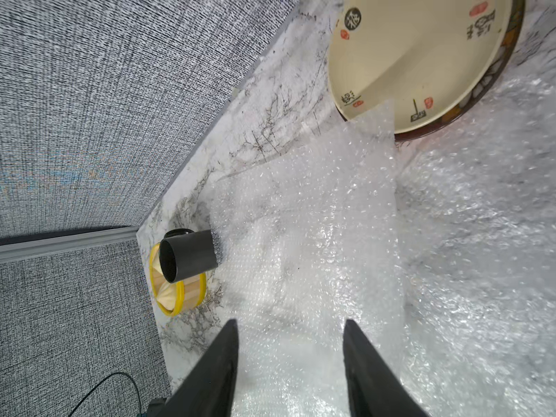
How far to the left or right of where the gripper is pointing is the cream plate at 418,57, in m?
My estimate is 0.120 m right.

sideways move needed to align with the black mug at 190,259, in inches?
From here, 7.6 in left.

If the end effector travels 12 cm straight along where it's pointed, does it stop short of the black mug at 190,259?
yes

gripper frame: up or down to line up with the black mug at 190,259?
Shift down.

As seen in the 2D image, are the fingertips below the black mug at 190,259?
Yes.

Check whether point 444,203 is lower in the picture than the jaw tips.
No.

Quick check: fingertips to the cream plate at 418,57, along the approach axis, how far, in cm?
About 19.7 cm.

